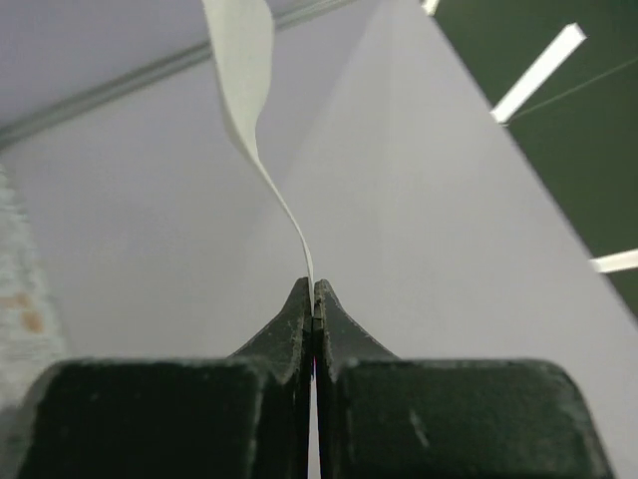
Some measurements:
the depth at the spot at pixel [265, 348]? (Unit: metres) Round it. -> I'd estimate 0.08 m.
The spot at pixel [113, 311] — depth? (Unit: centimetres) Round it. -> 71 cm.
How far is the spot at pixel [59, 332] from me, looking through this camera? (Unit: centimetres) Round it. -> Looks like 68 cm.
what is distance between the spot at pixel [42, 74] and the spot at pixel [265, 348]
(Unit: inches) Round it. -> ~34 in
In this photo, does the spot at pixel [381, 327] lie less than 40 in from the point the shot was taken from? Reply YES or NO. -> YES
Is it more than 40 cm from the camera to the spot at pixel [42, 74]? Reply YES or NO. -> YES
